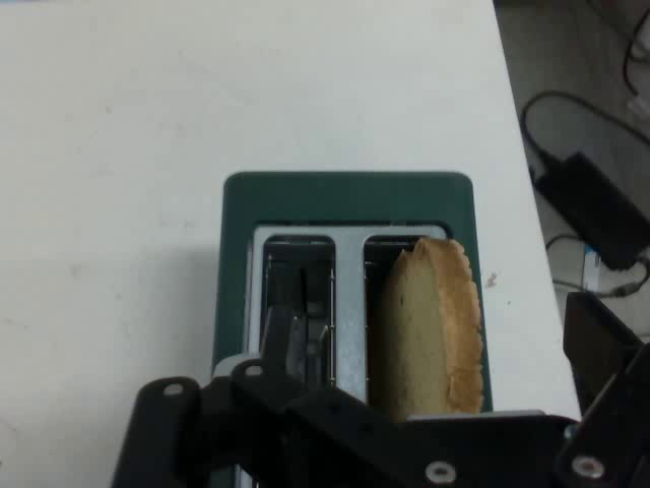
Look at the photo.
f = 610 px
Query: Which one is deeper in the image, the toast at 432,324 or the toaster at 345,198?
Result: The toaster.
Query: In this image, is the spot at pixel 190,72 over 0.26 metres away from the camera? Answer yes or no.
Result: Yes.
